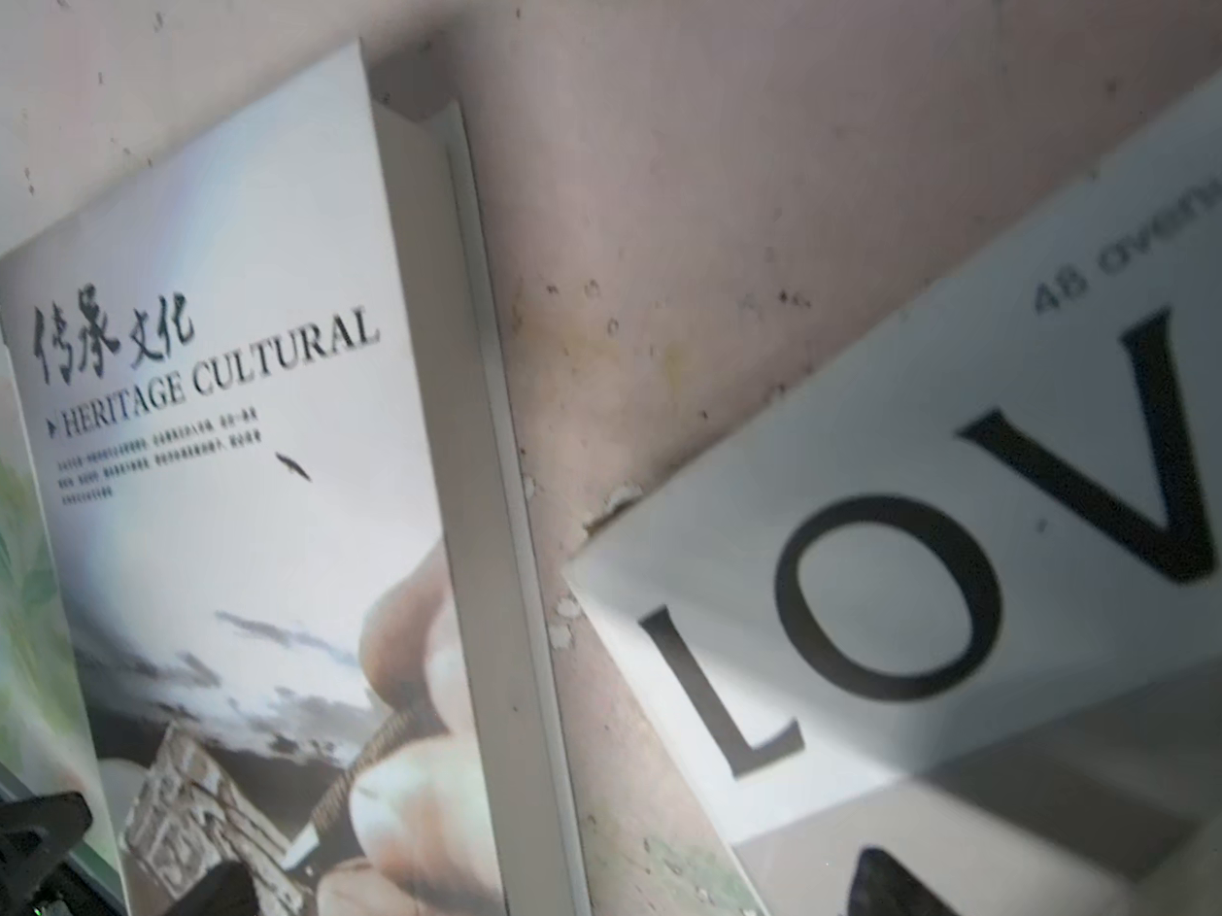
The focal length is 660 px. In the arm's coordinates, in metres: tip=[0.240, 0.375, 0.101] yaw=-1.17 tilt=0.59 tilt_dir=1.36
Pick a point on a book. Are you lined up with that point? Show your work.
Book: at (250, 331)
Spot straight below the gripper: (646, 746)
Error right in the picture ≈ -0.108 m
Error up in the picture ≈ 0.084 m
Picture right, in the arm's axes = (cos(yaw), sin(yaw)) = (cos(-1.17), sin(-1.17)) = (0.390, -0.921)
Picture up, in the arm's axes = (-sin(yaw), cos(yaw)) = (0.921, 0.390)
Move = error right * picture right + error up * picture up = -0.108 * (0.390, -0.921) + 0.084 * (0.921, 0.390) = (0.035, 0.132) m
New position = tip + move = (0.240, 0.375) + (0.035, 0.132) = (0.275, 0.507) m
Length of the move = sqrt(0.035^2 + 0.132^2) = 0.137 m
Lined up (within 0.02 m)? 0.137 >= 0.02, so no
